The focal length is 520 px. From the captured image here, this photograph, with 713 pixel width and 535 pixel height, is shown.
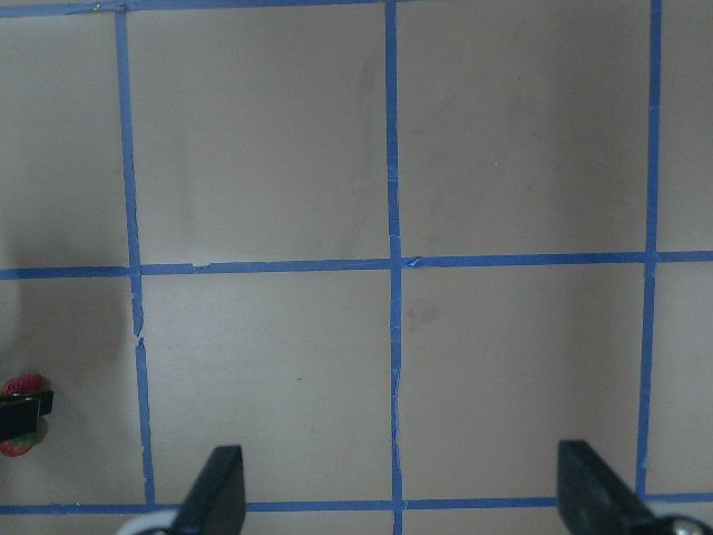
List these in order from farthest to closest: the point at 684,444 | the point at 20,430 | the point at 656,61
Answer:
the point at 684,444
the point at 656,61
the point at 20,430

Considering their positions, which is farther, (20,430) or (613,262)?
(613,262)

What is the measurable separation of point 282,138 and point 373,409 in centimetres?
26.8

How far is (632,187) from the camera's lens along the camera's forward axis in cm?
47.0

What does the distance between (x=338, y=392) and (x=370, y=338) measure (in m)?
0.062

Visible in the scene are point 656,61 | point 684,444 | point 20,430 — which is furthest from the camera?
point 684,444

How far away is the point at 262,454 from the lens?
50.2 cm

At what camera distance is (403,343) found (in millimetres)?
489

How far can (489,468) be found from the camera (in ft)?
1.649

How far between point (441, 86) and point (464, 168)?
76 mm

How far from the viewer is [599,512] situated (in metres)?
0.119

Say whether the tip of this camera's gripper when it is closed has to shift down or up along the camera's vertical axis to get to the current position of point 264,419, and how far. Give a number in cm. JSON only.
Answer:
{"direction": "down", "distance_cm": 8.7}

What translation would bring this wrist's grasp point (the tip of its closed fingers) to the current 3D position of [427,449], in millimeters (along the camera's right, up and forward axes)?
(55, -117, 340)

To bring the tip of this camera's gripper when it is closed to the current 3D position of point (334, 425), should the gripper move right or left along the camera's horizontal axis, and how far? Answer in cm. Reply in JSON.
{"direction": "left", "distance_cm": 3.4}

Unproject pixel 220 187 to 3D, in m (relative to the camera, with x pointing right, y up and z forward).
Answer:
(-0.126, 0.075, 0.473)

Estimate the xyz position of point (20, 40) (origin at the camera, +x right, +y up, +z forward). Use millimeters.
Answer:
(-302, 205, 459)

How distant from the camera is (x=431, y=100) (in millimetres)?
463

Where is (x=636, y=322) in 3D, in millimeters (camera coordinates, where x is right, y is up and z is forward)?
(262, -50, 485)

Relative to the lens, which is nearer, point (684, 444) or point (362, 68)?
point (362, 68)

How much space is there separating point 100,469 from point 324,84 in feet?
1.398

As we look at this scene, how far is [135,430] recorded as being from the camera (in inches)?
19.64

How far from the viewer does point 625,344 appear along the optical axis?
19.19 inches

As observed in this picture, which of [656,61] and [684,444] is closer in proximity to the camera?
[656,61]

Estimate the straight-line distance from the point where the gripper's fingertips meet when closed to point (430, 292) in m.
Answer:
0.330

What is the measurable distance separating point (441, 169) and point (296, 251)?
0.152m

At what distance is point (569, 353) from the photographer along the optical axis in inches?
19.25

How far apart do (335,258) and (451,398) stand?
0.571ft
